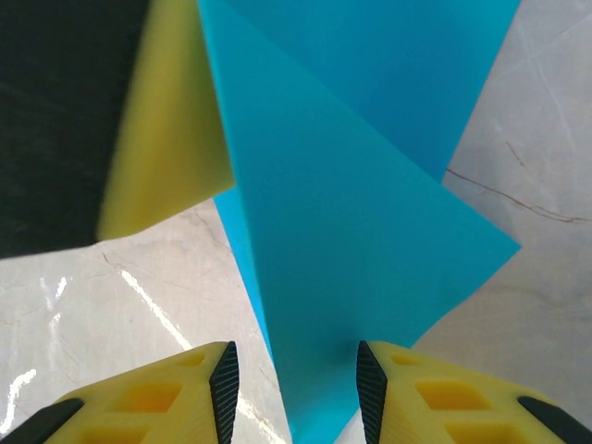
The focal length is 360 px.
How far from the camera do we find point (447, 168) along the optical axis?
0.091m

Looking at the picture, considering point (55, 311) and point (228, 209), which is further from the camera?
point (55, 311)

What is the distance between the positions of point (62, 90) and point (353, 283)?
69mm

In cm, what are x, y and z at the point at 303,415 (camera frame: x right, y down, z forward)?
(0.4, 5.7, 10.7)

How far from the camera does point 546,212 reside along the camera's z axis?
3.22 inches

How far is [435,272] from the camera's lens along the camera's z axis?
8.9 cm

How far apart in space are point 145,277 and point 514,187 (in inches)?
5.10

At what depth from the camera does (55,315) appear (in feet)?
0.580

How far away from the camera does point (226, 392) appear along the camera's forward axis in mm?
82

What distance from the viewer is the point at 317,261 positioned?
0.082 m

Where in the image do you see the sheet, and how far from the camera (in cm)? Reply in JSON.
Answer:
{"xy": [370, 240], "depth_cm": 8.3}

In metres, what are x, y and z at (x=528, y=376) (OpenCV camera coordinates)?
(0.057, 0.037, 0.086)

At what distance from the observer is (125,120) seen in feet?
0.136

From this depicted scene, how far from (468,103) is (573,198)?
0.103 ft

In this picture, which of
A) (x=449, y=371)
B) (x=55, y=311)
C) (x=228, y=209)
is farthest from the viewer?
(x=55, y=311)

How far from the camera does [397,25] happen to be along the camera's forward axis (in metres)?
0.084

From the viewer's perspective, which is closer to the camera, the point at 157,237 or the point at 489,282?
the point at 489,282

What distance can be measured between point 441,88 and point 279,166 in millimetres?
49
